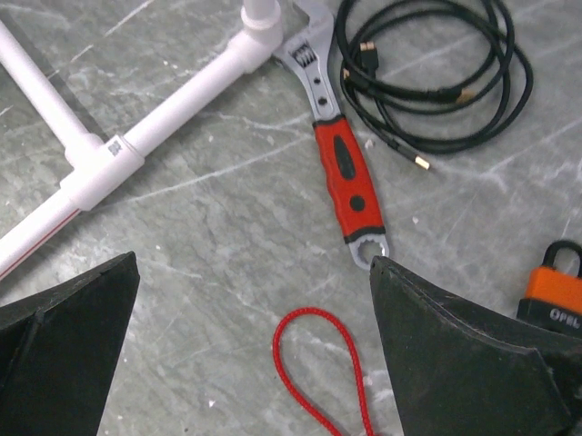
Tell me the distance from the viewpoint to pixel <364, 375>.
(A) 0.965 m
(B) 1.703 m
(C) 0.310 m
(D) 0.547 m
C
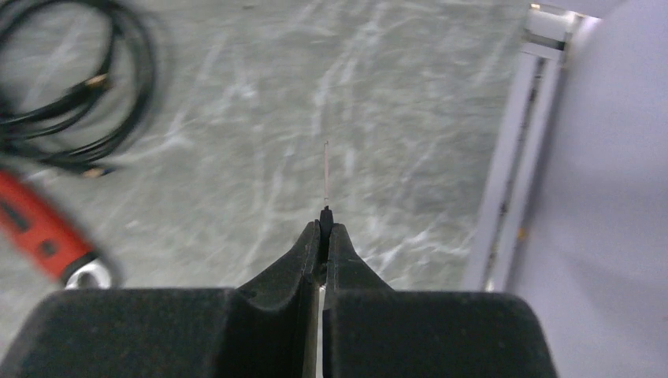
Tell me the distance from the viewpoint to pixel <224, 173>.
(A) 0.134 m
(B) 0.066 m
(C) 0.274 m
C
